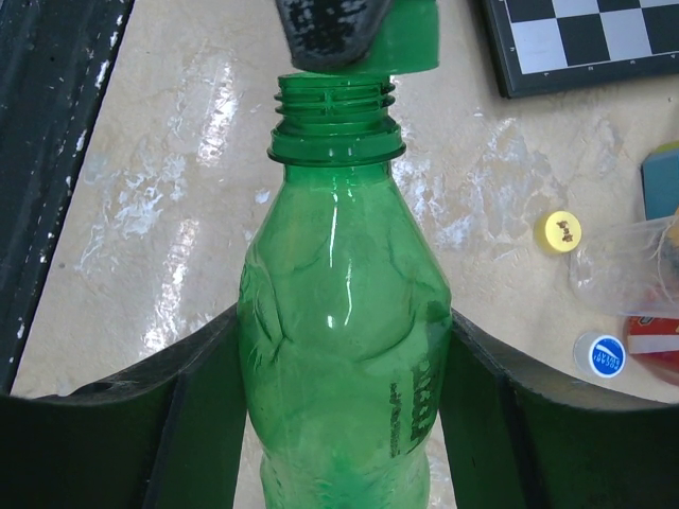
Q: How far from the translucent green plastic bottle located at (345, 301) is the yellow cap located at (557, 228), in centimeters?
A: Estimated: 24.3 centimeters.
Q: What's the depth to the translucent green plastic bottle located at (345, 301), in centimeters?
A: I'd say 9.4 centimeters.
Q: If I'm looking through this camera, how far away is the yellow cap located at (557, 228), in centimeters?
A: Approximately 28.6 centimeters.
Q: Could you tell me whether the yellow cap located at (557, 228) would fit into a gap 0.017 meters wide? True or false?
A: false
